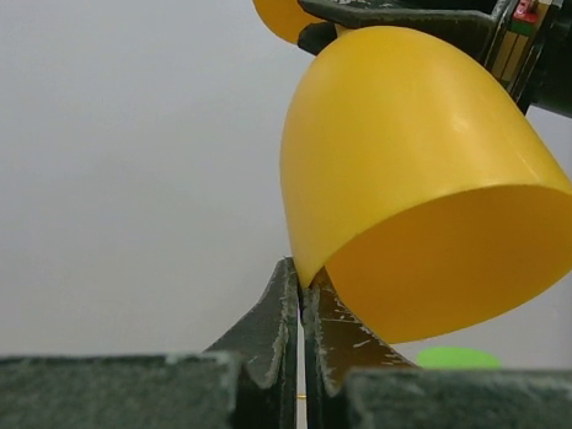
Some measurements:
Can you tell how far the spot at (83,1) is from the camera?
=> about 57 centimetres
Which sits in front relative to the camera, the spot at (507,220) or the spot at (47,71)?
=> the spot at (507,220)
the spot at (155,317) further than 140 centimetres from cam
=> nope
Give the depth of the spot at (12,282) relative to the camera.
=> about 56 centimetres
